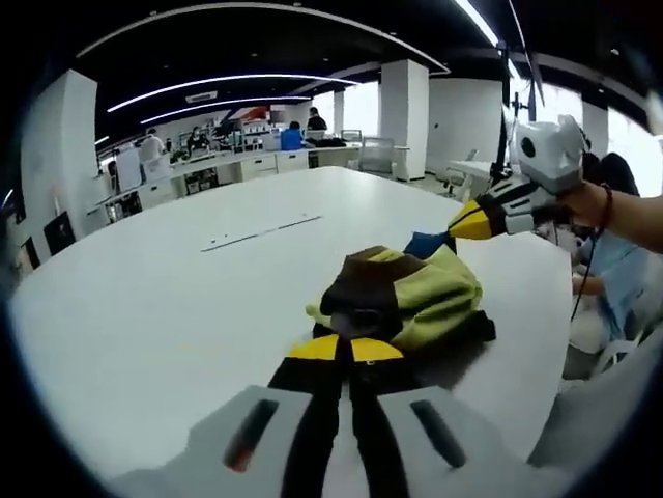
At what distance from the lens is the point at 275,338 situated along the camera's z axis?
0.228 m

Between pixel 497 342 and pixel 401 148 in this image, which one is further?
pixel 401 148

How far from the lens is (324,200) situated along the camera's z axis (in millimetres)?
638

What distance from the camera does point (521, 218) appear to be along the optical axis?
0.534 ft

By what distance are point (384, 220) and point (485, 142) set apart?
174.31 inches

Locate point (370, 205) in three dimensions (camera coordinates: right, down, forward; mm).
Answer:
(81, -110, 595)

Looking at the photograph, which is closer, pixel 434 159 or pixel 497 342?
pixel 497 342

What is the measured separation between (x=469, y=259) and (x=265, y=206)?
0.539 m

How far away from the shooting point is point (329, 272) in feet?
1.113

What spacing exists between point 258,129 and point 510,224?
593.1 cm

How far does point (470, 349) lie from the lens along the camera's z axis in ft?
0.659

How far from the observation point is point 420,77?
3.214 meters

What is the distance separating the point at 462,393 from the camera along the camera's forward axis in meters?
0.155

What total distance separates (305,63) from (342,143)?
9.348 feet

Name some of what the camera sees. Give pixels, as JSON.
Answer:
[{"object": "white desk", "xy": [155, 301]}, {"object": "garment", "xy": [399, 301]}]

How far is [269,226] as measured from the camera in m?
0.484

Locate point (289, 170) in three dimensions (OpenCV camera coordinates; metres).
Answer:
(-0.589, -0.858, 2.354)
